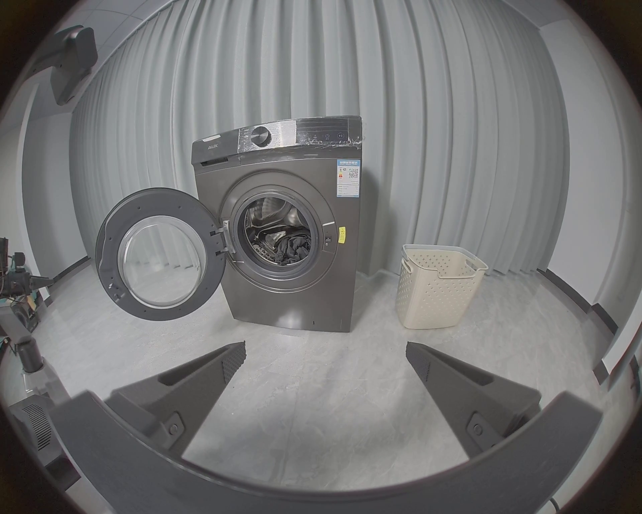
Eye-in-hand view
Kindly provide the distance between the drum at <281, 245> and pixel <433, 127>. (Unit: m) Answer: 1.091
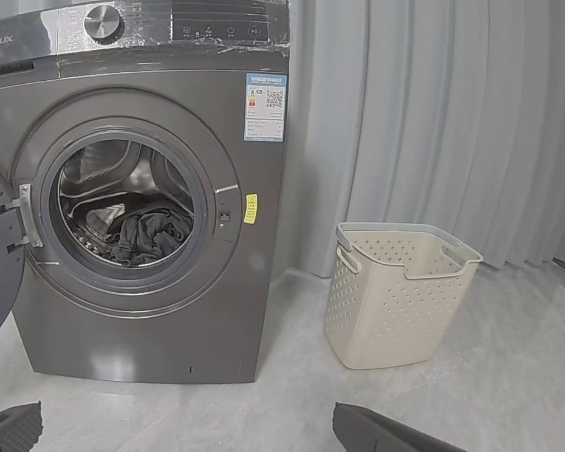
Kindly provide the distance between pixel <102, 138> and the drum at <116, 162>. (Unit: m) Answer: 0.283
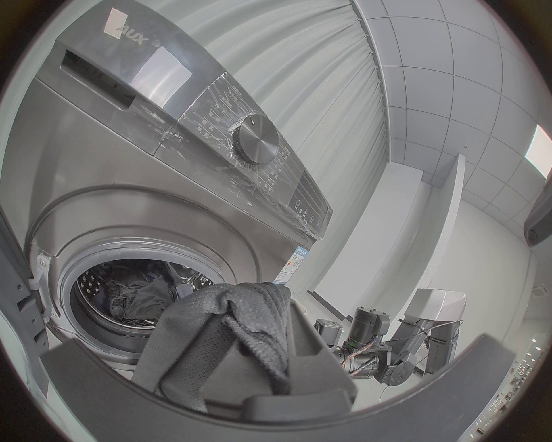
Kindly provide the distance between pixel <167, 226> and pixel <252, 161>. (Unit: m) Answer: 0.126
